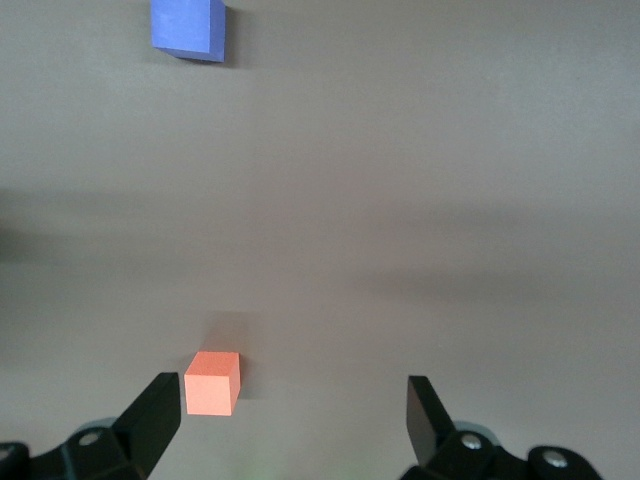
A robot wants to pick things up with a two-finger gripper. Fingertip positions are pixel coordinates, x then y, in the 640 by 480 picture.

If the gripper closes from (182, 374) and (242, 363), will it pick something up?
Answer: Yes

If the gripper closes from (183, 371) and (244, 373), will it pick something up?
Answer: Yes

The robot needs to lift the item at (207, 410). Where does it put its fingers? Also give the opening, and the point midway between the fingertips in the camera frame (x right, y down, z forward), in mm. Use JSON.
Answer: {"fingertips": [[184, 369], [240, 400]], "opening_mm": 90, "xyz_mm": [-155, 203, 544]}

